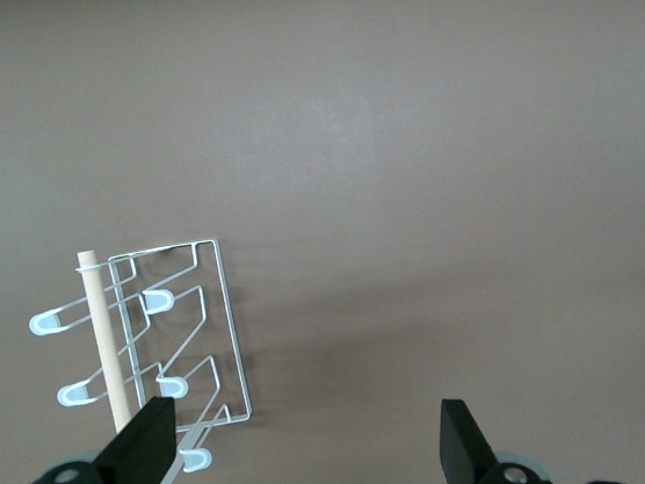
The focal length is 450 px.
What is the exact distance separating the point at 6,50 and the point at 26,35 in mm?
29

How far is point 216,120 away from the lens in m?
0.522

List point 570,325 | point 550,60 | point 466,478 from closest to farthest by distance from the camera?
1. point 466,478
2. point 550,60
3. point 570,325

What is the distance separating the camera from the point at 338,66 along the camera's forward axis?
511mm

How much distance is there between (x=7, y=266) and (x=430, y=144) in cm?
52.6

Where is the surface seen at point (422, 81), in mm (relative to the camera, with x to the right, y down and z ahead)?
(115, -184, 509)

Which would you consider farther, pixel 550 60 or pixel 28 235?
pixel 28 235

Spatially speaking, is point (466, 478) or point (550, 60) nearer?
point (466, 478)

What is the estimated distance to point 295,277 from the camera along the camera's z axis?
539 mm

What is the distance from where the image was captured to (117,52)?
0.519 meters

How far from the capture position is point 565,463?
55.2cm

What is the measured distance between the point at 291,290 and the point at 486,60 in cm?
35.0

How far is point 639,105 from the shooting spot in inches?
19.78

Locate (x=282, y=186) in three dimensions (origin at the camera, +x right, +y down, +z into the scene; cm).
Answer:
(-4.6, -6.5, 52.8)

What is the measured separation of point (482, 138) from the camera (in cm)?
51.3

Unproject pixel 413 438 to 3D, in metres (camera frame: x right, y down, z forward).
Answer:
(0.113, 0.244, 0.556)

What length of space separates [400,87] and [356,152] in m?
0.090

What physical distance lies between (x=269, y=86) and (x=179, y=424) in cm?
42.5

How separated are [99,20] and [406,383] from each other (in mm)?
558

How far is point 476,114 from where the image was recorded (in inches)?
20.11

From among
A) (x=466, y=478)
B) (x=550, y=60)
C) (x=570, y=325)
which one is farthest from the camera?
(x=570, y=325)

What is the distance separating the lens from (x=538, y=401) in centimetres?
54.5
